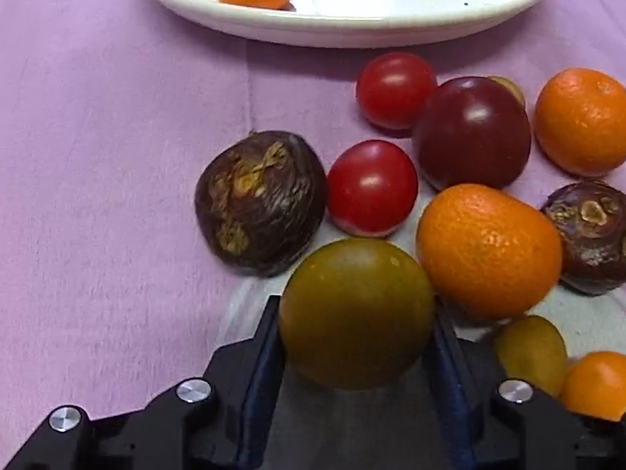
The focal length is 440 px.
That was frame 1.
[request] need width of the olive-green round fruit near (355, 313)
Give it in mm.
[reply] around 37 millimeters
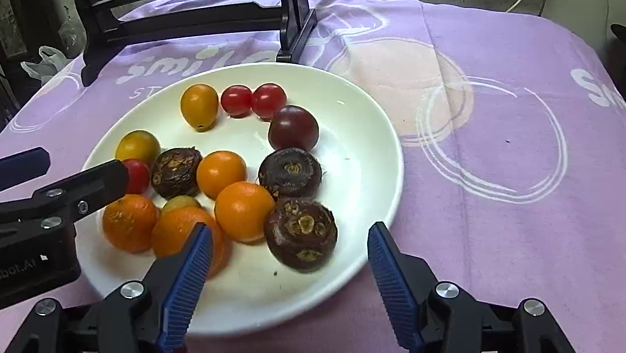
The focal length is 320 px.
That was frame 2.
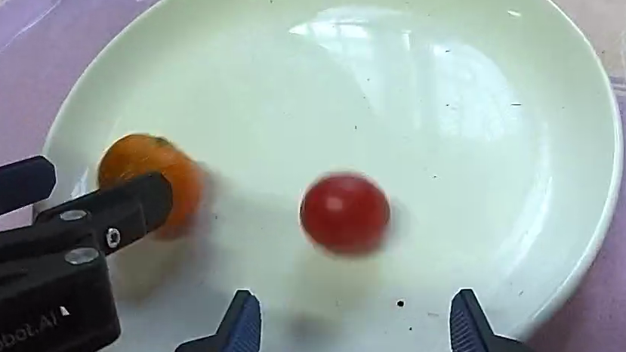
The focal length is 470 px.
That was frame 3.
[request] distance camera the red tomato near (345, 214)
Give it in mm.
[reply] around 158 millimeters
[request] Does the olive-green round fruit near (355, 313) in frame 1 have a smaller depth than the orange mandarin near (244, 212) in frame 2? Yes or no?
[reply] yes
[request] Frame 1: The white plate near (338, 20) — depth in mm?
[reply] around 152 millimeters
